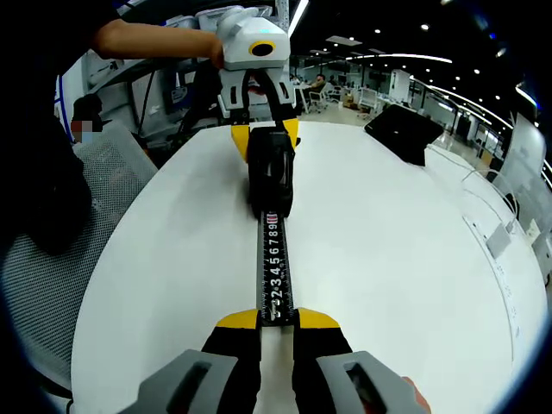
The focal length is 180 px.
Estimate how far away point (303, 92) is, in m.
3.234
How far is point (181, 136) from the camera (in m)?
0.925
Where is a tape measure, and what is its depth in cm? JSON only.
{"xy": [277, 297], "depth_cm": 12.5}
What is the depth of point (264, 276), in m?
0.140
